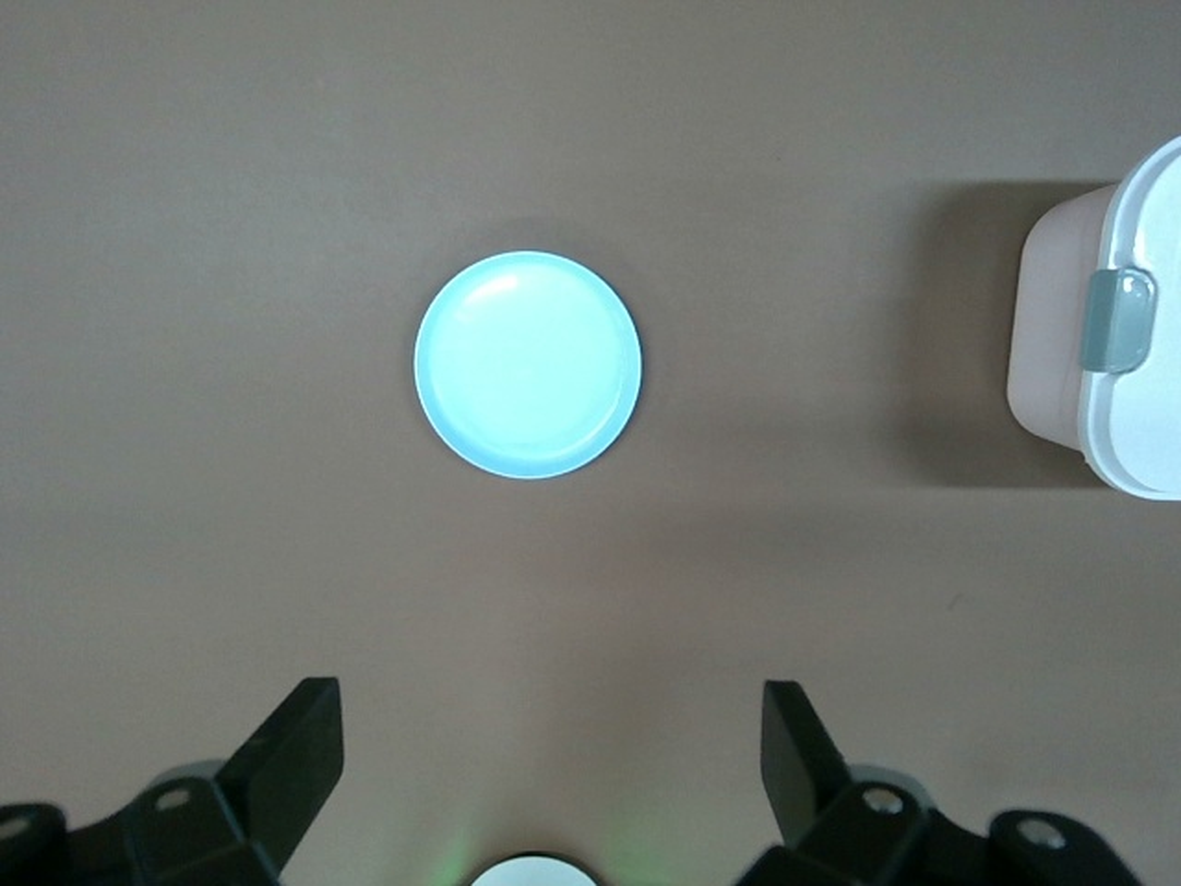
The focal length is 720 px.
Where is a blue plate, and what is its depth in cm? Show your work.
Location: (530, 364)
Opposite edges: (414, 365), (641, 365)
Size in pixels = 641 - 414 = 227 px
Actual size ≈ 18.7 cm
Depth = focal length × actual size / size in pixels = 720 × 18.7 / 227 = 59.3 cm
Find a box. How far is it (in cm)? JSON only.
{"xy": [1106, 344], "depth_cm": 45.5}
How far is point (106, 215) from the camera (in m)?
0.574
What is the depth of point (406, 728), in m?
0.661
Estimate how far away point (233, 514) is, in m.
0.621
